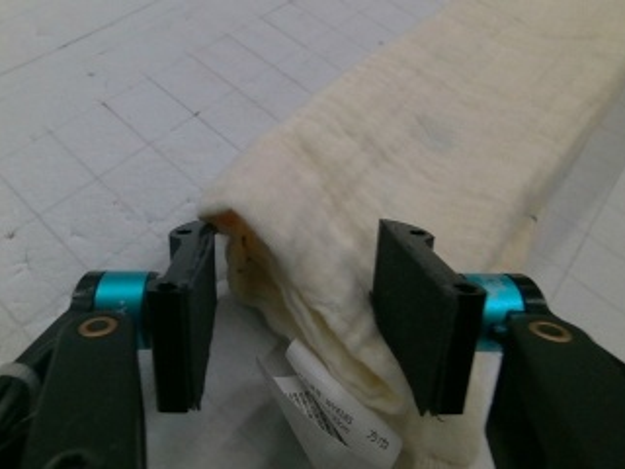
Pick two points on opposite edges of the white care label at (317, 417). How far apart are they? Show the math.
Real span ≈ 1.4 cm
Opposite edges: (297, 440), (344, 390)
Apparent span = √((344 − 297)² + (440 − 390)²) = 69 px
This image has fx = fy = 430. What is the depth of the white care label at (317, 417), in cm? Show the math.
Distance from the camera = focal length × real span / apparent span = 430 × 1.4 / 69 = 8.7 cm
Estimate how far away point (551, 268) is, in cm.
12.8
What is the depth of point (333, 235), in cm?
9.8
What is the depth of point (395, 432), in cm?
8.3
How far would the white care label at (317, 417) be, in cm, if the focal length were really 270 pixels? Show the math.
Distance from the camera = focal length × real span / apparent span = 270 × 1.4 / 69 = 5.5 cm
